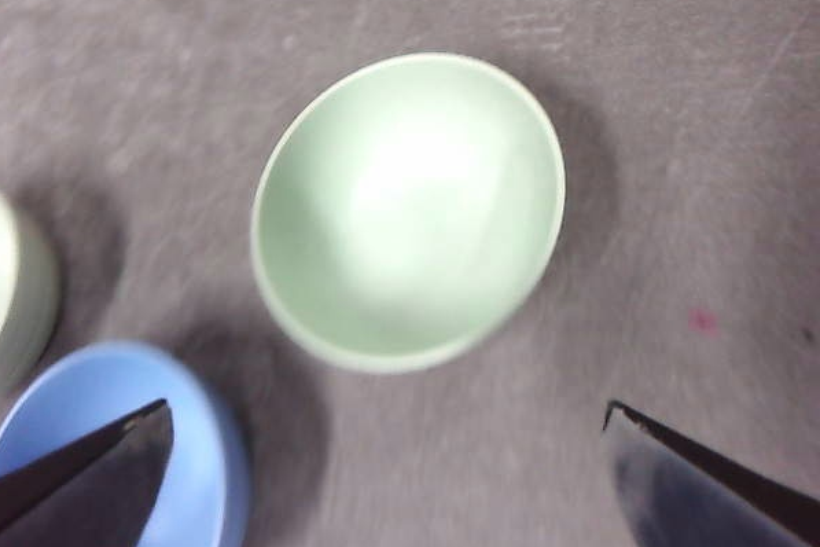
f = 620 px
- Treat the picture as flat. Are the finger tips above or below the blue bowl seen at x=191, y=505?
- Above.
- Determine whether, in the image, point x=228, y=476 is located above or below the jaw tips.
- Below.
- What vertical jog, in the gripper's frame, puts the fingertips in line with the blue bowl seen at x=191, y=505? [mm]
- 139 millimeters down.
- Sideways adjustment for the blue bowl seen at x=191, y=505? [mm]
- 100 millimeters to the left.
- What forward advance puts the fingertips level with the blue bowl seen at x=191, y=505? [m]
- 0.138 meters.
